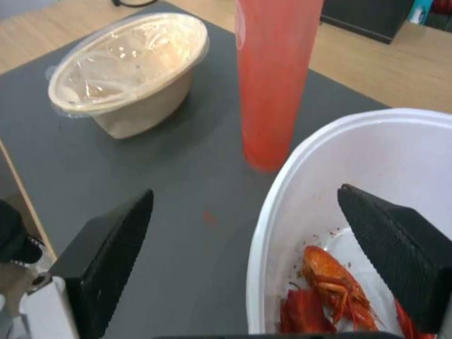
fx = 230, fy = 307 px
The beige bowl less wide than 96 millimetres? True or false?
False
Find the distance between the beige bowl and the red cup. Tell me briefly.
Roughly 243 millimetres.
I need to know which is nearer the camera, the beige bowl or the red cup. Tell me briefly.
The red cup is closest.
